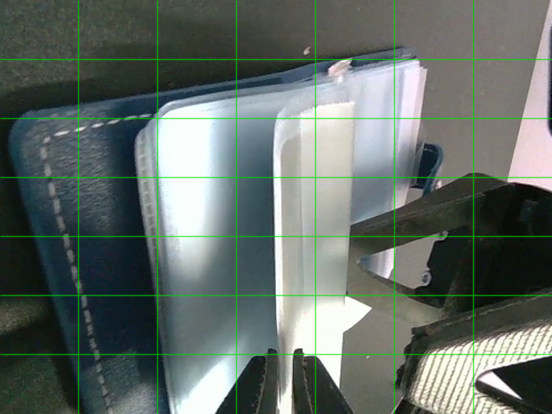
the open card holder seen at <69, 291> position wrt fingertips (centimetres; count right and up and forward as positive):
(-3.8, 2.8, -0.8)
